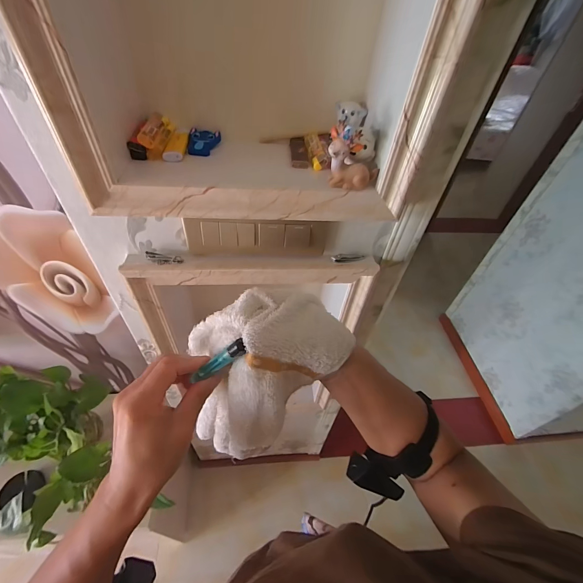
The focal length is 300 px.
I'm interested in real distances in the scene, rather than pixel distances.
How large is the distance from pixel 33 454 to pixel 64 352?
288mm

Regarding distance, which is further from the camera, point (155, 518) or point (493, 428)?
point (493, 428)

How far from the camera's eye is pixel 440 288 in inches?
73.77

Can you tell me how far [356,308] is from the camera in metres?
0.514

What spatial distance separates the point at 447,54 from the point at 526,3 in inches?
3.12

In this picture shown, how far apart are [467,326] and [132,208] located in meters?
1.703

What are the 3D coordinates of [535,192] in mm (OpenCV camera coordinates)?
(977, -397, 1186)

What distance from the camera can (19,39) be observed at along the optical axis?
231 millimetres

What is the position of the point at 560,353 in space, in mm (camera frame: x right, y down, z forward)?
(1043, 241, 1150)

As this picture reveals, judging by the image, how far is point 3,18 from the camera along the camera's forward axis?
0.728ft

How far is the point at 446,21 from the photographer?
24.9 centimetres

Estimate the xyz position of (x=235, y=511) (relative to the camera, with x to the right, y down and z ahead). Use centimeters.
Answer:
(-21.2, 82.7, 111.5)

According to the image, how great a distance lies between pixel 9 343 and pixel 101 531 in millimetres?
761

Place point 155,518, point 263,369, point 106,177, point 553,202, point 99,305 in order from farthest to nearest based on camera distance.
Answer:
point 553,202
point 155,518
point 99,305
point 106,177
point 263,369

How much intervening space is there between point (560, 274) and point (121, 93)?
1.462 meters

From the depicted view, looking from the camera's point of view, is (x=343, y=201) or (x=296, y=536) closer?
(x=343, y=201)

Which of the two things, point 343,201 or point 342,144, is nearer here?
point 342,144

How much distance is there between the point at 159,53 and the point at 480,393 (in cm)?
179.1

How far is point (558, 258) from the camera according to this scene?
1.151 m

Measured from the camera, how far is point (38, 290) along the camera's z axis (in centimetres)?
62.7

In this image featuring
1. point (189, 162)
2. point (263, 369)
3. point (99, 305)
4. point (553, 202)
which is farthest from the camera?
point (553, 202)

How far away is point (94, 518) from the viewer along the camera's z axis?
0.762 feet

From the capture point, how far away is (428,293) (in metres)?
1.948
